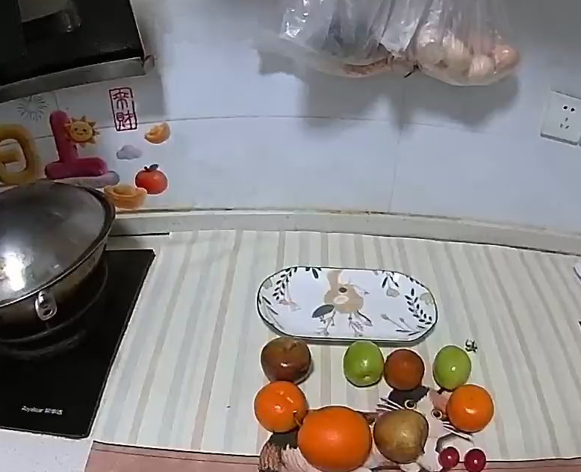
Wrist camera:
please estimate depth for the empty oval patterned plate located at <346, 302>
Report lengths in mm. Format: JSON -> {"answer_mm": 723}
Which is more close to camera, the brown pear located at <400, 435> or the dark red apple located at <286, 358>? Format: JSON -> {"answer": "brown pear"}
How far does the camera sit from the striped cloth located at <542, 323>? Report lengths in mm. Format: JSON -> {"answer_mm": 707}
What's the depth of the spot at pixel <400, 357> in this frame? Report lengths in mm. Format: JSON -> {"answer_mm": 578}
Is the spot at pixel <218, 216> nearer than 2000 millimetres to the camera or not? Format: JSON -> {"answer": true}
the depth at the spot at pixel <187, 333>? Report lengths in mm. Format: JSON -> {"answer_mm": 671}
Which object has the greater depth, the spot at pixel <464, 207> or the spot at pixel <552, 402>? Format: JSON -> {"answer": "spot at pixel <464, 207>"}
